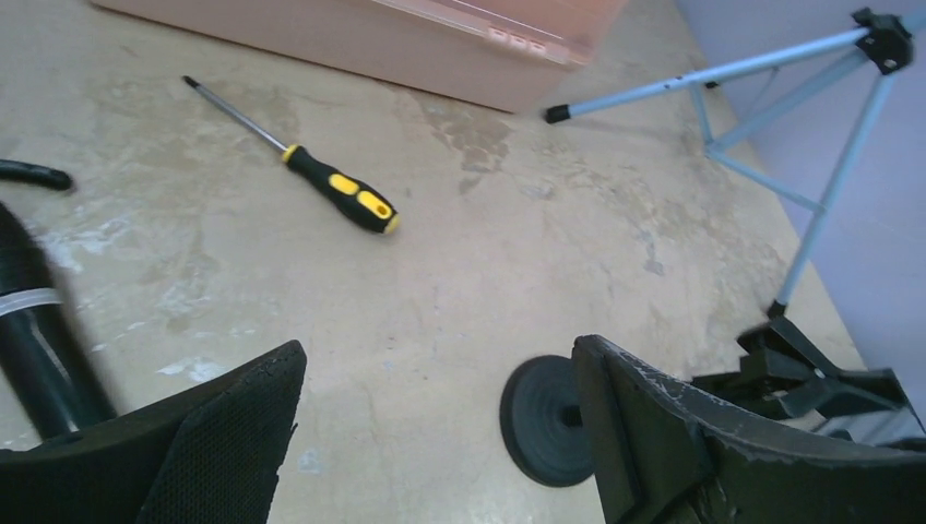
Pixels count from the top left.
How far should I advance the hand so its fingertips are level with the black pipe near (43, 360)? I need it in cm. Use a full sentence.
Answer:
The remaining forward travel before the fingers are even with the black pipe near (43, 360) is 4.8 cm.
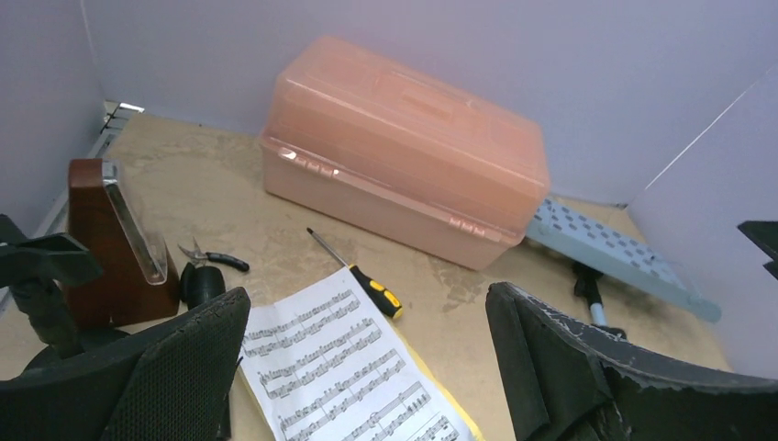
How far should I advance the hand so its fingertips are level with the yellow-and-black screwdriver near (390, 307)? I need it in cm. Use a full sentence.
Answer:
The remaining forward travel before the fingers are even with the yellow-and-black screwdriver near (390, 307) is 20.4 cm.
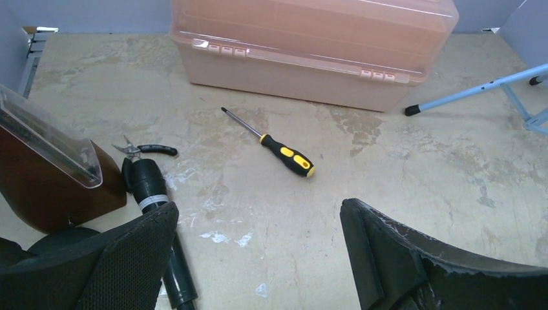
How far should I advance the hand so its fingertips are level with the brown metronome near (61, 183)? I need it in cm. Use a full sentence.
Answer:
The remaining forward travel before the fingers are even with the brown metronome near (61, 183) is 10.1 cm.
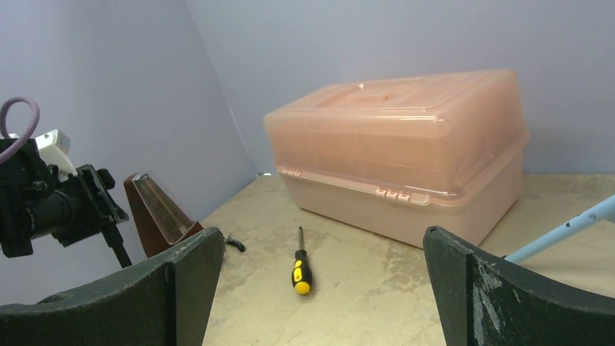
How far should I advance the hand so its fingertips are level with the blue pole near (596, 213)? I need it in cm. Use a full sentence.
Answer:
The remaining forward travel before the fingers are even with the blue pole near (596, 213) is 9.7 cm.
